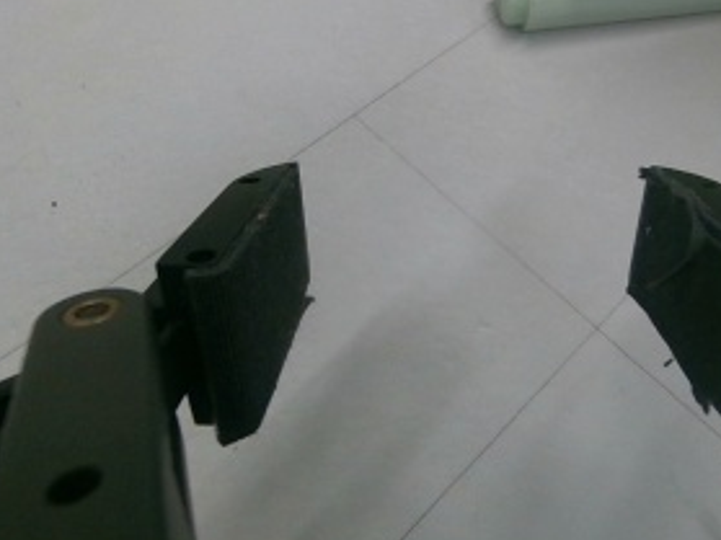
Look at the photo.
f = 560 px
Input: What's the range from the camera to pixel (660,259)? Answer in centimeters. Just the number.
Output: 9.5
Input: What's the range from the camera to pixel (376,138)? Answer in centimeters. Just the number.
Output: 16.4
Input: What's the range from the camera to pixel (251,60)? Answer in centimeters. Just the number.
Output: 18.0
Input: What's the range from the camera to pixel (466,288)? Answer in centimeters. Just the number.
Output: 14.1
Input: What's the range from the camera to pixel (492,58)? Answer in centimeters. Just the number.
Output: 17.5
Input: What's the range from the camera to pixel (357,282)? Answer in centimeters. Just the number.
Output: 14.4
